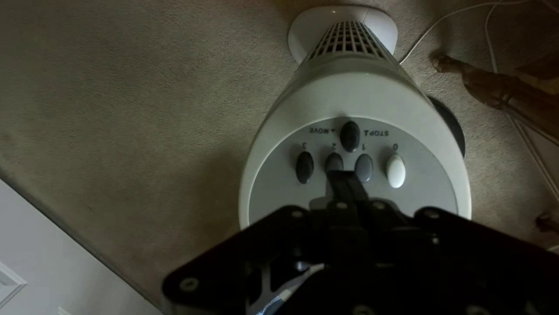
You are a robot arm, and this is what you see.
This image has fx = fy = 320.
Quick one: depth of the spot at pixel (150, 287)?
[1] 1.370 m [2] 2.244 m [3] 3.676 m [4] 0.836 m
[1]
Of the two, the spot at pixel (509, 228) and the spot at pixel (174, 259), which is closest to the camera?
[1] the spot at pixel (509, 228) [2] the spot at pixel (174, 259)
[1]
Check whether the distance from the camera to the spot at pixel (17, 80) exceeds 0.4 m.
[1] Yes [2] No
[1]
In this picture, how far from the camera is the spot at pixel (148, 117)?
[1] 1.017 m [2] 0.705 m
[1]
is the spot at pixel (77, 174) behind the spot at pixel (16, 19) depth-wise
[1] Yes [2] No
[1]
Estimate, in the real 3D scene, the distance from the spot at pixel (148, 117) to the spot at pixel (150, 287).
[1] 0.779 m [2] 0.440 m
[1]
